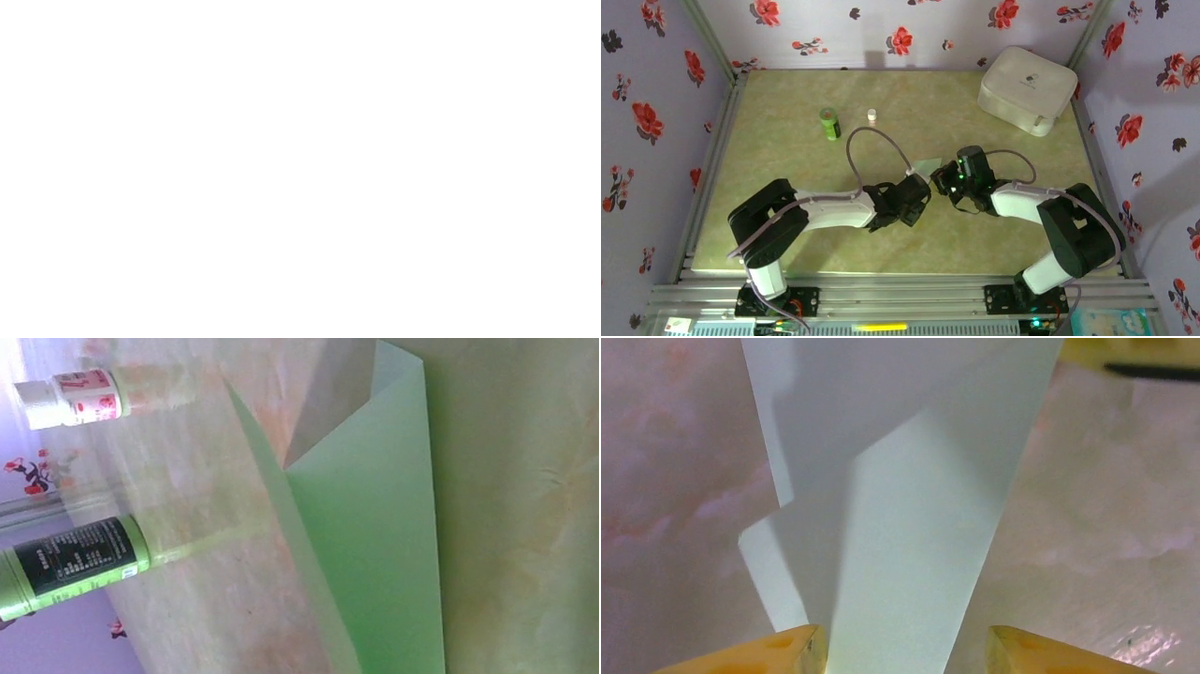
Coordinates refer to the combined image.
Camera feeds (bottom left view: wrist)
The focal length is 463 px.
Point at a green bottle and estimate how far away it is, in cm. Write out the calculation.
Location: (68, 567)
Opposite edges: (53, 535), (76, 595)
Apparent span = √((76 − 53)² + (595 − 535)²) = 64 px
True span ≈ 4.8 cm
Distance from the camera = focal length × true span ÷ apparent span = 463 × 4.8 ÷ 64 = 34.7 cm
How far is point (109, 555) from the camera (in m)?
0.351
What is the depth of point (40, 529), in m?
0.728
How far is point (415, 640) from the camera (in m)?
0.137
